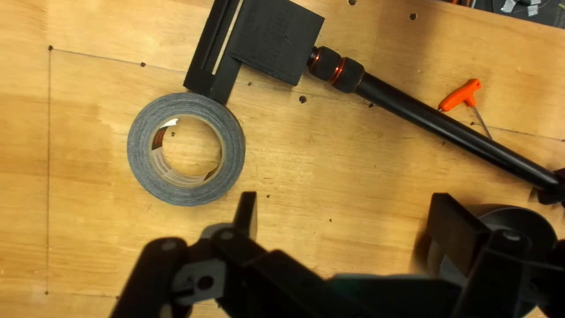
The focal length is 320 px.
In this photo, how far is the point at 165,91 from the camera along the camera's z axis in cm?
39.1

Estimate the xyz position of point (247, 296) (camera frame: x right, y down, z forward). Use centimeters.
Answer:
(-1.1, 4.1, 9.7)

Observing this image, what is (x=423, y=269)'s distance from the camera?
0.471 meters

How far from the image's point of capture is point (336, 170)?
43.2 cm

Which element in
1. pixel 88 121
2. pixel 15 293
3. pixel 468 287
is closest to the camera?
pixel 468 287

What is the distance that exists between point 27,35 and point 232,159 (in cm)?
27.0

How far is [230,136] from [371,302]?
0.295 meters

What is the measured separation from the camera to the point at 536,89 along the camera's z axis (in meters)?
0.442

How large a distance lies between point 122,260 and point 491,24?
1.867ft

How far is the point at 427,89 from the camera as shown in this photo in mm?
425

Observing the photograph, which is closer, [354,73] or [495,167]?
[354,73]

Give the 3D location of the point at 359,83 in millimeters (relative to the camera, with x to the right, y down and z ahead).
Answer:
(85, -88, 366)

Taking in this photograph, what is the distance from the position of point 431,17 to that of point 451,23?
0.028 metres

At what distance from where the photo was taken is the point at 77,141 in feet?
1.280

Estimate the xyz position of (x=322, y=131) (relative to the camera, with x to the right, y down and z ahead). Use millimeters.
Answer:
(51, -38, 420)

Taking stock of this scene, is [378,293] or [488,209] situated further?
[488,209]

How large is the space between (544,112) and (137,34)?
540mm

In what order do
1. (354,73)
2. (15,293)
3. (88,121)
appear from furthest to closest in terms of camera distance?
(15,293) → (88,121) → (354,73)

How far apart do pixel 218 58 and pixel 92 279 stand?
0.327m

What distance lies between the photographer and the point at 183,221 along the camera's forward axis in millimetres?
421

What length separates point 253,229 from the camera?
0.135 m

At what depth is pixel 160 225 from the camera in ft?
1.374

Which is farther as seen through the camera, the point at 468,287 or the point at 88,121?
the point at 88,121
